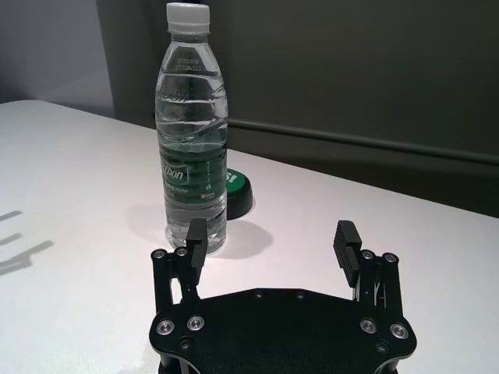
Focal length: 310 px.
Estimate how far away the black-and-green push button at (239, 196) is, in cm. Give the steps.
Actual span ≈ 5.8 cm
Endpoints: (238, 172), (240, 215)
Span in the image = sqrt((240 - 238)^2 + (215 - 172)^2) = 43 px
Depth = focal length * actual span / span in the image = 310 * 5.8 / 43 = 41.8 cm
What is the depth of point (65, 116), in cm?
67.2
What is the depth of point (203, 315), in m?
0.106
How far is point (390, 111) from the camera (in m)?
0.844
